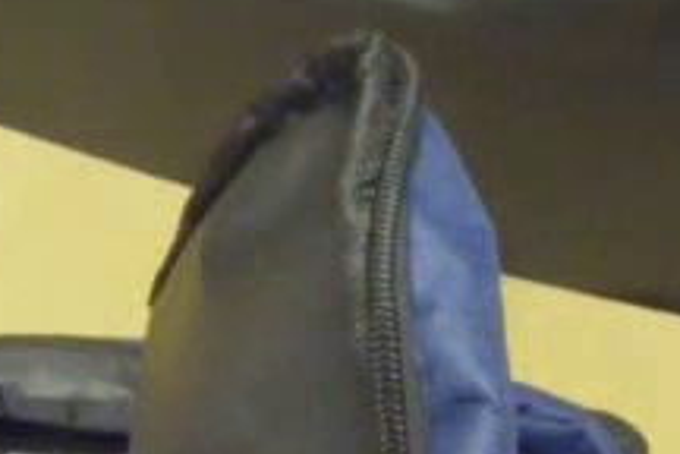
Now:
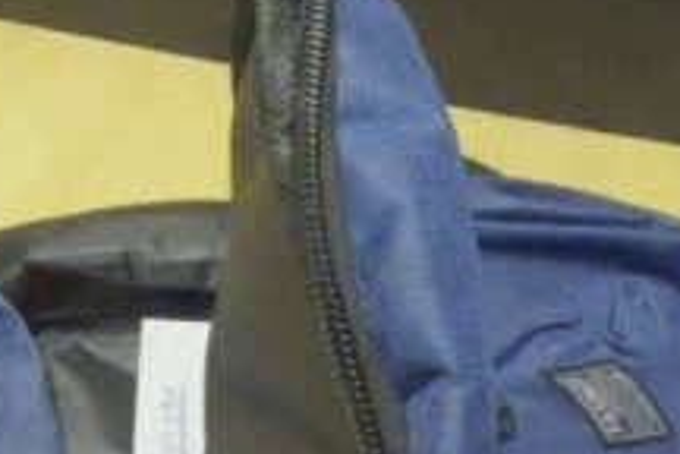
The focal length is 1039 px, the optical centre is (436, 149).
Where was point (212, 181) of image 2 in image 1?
[108, 310]
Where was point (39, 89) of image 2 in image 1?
out of view
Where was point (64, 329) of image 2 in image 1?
out of view
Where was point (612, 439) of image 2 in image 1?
out of view
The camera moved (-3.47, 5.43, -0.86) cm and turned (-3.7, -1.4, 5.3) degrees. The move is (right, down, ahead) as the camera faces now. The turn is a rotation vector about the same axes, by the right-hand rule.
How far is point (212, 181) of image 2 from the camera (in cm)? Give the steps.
In image 1: (108, 310)
Lens distortion: too large to triangulate
Estimated depth ≈ 53.6 cm
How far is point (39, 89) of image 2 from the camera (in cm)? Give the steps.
In image 1: out of view, so can't triangulate
Estimated depth ≈ 58.9 cm
